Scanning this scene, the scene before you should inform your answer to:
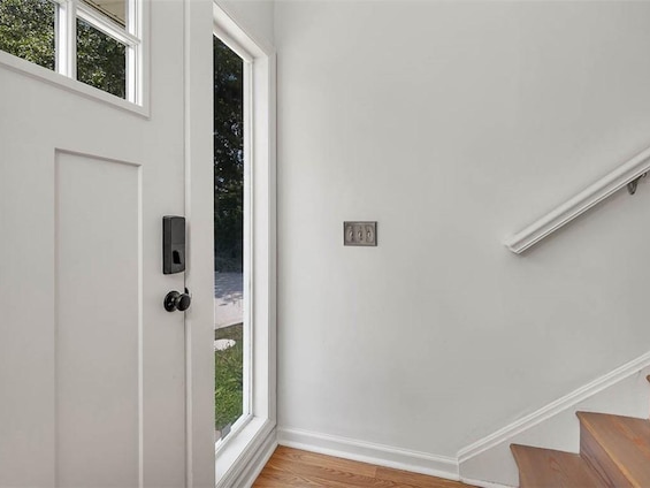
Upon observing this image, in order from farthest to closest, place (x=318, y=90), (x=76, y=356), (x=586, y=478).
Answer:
(x=318, y=90)
(x=586, y=478)
(x=76, y=356)

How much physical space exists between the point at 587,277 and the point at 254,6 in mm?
1747

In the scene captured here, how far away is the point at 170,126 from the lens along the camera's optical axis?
1036 mm

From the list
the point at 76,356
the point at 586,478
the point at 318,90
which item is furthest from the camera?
the point at 318,90

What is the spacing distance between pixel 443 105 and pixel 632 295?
3.39ft

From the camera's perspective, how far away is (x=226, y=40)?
1.44 metres

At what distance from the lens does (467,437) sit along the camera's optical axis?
1474 millimetres

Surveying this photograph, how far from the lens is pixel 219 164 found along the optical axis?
1.41 metres

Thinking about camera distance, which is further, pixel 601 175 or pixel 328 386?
pixel 328 386

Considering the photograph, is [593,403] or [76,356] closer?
[76,356]

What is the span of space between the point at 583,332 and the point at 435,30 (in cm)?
136

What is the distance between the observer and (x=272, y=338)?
170 centimetres

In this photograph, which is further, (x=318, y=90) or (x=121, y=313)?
(x=318, y=90)

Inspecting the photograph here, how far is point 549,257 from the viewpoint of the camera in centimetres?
135

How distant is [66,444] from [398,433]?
4.16 feet

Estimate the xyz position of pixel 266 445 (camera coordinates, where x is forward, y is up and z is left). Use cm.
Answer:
(163, -93, 27)

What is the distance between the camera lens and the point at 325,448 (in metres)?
1.67

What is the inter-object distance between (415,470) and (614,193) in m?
1.39

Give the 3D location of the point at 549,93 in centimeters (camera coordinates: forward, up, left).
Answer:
(133, 58, -87)

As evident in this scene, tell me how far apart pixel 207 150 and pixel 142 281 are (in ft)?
1.59

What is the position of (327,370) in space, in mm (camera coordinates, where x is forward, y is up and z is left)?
(1665, -598, -13)

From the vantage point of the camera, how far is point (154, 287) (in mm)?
977

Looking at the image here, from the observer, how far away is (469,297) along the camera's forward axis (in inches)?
57.0
